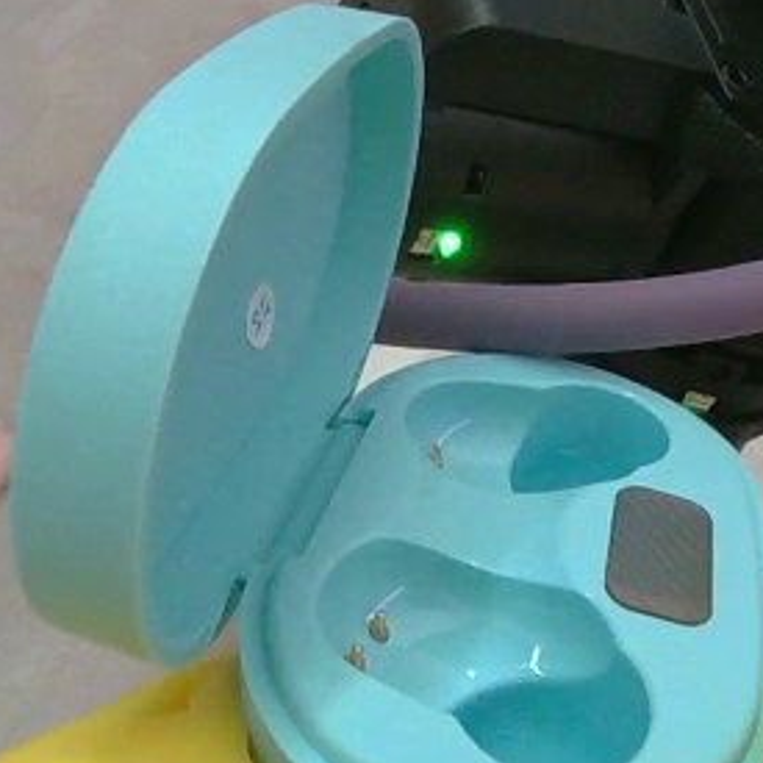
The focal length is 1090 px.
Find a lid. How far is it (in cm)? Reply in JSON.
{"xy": [126, 381], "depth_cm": 6.0}
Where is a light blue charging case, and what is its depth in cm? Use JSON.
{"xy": [498, 567], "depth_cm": 8.4}
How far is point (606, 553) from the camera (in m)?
0.086
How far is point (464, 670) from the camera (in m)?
0.080
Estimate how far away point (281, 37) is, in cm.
7.8
